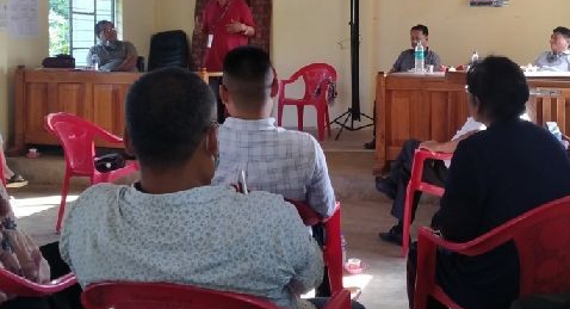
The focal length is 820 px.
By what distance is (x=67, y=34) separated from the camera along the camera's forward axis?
27.7 feet

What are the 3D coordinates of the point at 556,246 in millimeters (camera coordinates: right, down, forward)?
(676, 229, 2014)

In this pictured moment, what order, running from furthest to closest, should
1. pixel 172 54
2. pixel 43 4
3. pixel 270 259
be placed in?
1. pixel 172 54
2. pixel 43 4
3. pixel 270 259

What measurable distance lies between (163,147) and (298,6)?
814 cm

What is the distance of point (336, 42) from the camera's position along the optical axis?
9350 millimetres

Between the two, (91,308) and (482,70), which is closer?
(91,308)

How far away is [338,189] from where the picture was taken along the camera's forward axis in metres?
5.94

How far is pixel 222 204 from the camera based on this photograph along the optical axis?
1.44 meters

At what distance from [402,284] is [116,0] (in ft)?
21.4

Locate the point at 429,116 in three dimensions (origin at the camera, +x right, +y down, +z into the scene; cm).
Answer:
(98, -26, 547)

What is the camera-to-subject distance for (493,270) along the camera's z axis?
2158 mm

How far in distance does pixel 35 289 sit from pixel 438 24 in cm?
771

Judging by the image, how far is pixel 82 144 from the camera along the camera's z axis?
479 cm

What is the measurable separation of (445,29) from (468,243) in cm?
724

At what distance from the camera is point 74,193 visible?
625 centimetres

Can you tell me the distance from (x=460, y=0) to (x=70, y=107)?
4.40 metres

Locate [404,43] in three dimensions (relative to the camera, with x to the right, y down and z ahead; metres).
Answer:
(1.35, -1.25, 9.15)

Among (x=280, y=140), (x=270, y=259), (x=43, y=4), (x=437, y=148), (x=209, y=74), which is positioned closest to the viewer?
(x=270, y=259)

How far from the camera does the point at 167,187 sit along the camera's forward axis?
1.52m

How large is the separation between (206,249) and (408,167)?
289 cm

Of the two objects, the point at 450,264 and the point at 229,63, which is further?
the point at 229,63

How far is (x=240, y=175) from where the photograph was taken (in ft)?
7.83

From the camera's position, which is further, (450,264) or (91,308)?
(450,264)
